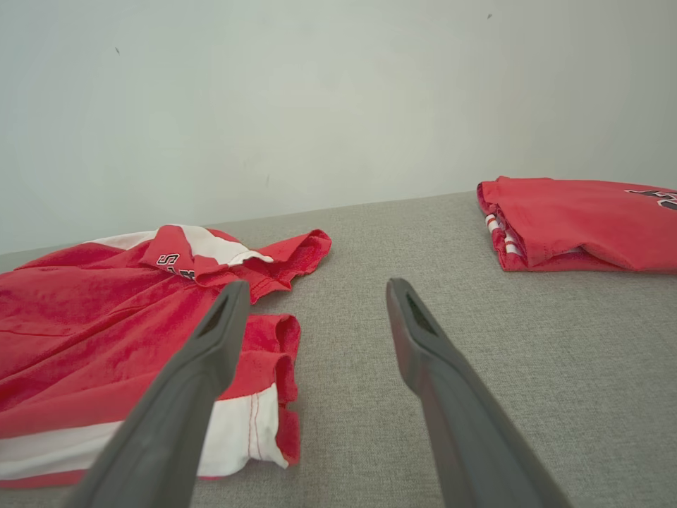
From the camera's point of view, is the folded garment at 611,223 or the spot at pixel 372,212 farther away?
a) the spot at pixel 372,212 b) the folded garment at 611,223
a
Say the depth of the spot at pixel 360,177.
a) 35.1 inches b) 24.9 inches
b
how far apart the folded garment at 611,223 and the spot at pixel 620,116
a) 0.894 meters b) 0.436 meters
b
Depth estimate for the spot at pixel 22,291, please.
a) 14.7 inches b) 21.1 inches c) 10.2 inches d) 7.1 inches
c
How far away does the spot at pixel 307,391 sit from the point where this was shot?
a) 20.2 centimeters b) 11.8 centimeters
a
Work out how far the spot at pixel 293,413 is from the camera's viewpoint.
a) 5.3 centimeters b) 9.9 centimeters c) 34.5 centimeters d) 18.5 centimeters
d
